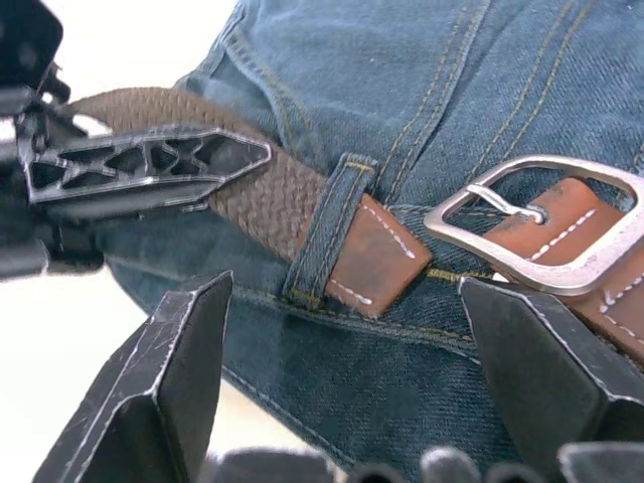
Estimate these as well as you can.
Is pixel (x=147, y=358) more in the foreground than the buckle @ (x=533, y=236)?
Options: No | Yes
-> Yes
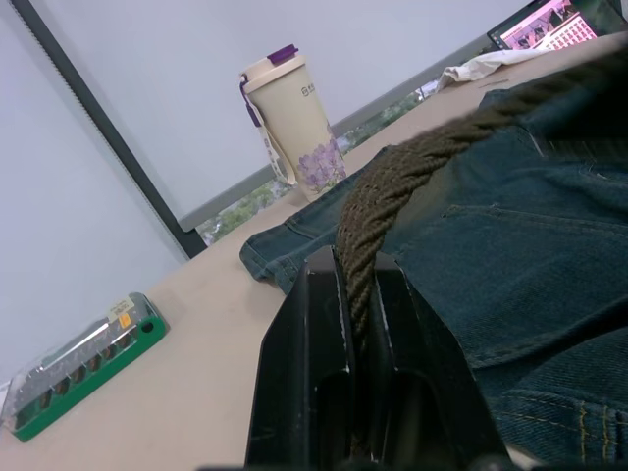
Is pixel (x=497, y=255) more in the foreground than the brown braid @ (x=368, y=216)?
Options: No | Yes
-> No
